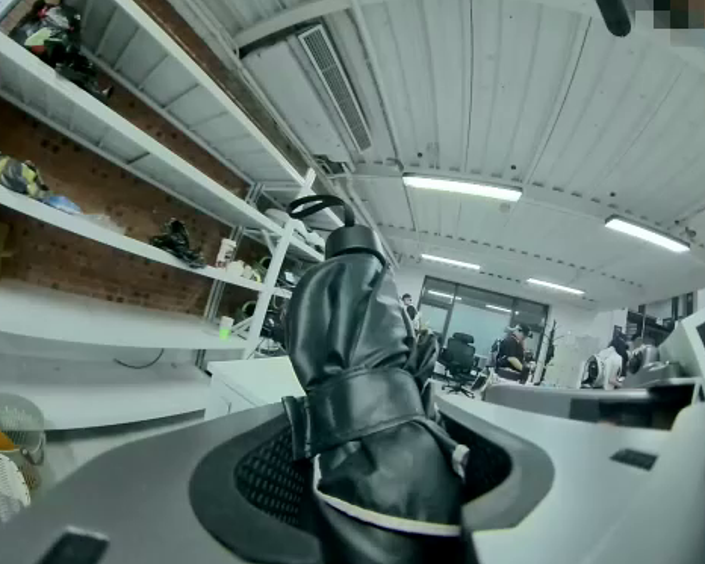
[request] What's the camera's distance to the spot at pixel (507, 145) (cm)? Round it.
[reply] 175
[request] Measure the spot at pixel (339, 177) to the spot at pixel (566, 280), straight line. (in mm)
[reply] 4637
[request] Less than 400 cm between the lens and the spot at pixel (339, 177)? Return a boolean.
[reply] true
